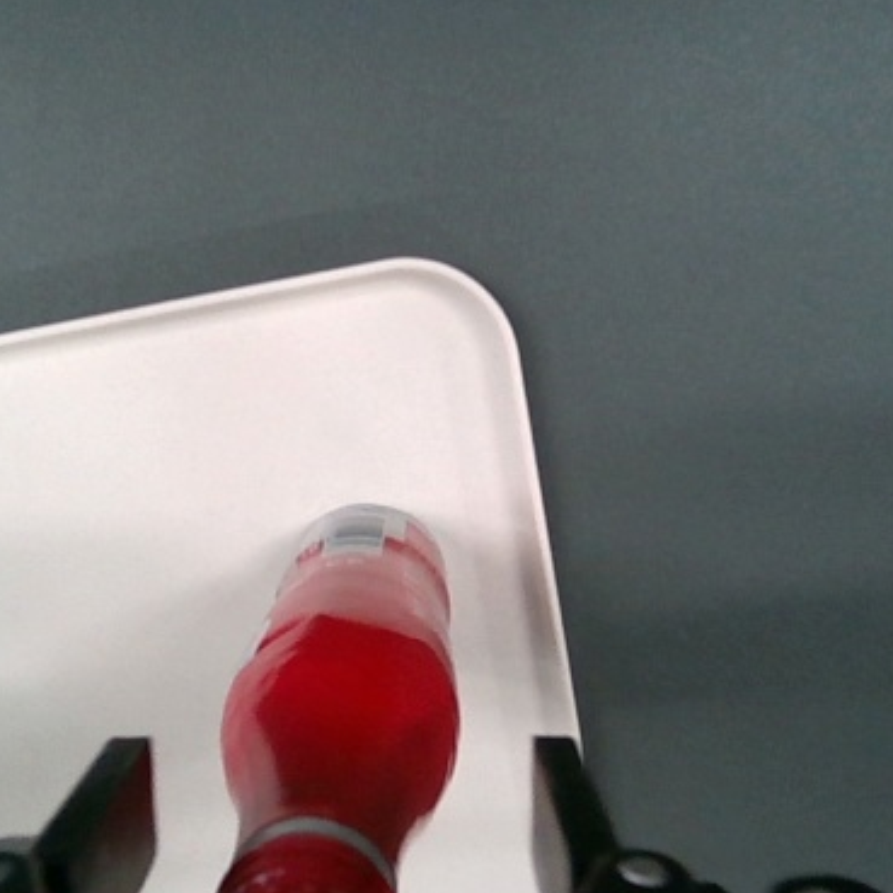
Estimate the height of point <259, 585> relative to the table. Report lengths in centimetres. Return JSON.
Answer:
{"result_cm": 0.0}
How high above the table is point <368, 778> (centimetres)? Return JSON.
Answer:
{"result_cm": 14.5}
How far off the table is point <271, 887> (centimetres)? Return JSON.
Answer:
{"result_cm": 17.5}
